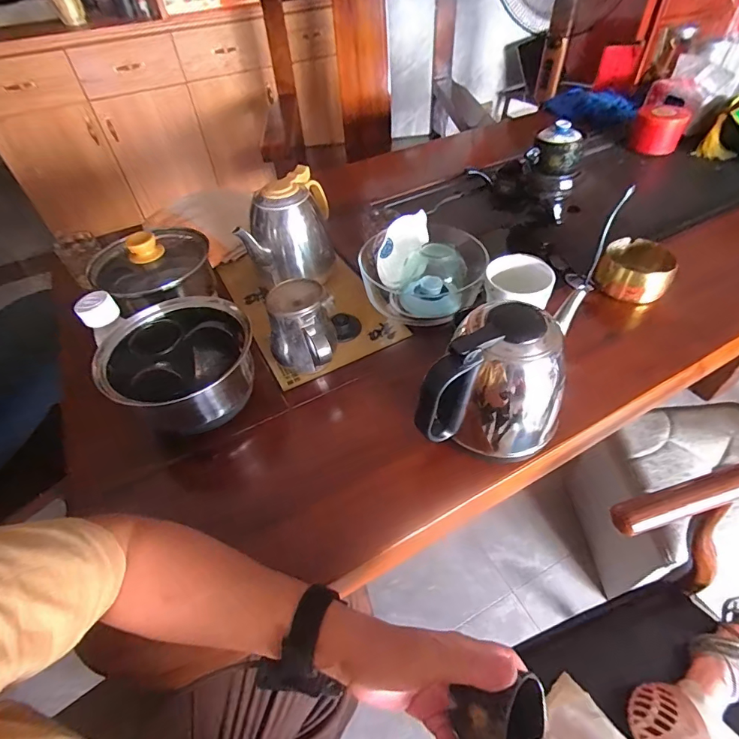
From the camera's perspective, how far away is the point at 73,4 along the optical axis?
167.6 centimetres

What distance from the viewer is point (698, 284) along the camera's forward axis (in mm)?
646

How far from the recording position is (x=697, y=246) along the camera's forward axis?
2.320 ft

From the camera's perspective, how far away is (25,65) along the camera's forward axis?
1.486m

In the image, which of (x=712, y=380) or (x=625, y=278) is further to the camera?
(x=712, y=380)

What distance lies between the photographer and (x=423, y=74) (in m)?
2.113

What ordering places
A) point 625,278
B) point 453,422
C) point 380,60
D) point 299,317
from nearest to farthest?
1. point 453,422
2. point 299,317
3. point 625,278
4. point 380,60

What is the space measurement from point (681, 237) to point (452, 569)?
2.794 feet

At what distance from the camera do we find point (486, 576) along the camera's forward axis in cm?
103.7

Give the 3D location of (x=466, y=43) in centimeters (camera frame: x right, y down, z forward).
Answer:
(49.6, -167.7, 217.2)

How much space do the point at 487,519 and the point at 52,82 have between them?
2062 mm

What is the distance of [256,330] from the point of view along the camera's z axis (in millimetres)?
658

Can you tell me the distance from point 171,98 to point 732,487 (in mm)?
2143

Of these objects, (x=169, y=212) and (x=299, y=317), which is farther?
(x=169, y=212)

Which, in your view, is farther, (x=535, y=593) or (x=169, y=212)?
(x=535, y=593)

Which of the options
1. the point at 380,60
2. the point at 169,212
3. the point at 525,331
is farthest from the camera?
the point at 380,60

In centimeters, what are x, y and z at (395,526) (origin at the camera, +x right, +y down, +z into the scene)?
(2.5, 15.4, 41.3)

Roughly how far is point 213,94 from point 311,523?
6.626 feet

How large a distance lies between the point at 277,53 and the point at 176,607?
2057mm

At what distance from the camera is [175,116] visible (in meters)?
1.815

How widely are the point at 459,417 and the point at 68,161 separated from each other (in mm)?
2061

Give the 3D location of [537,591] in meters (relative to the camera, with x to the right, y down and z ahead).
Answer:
(0.389, 0.514, 0.979)

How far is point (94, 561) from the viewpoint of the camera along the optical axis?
0.304 metres
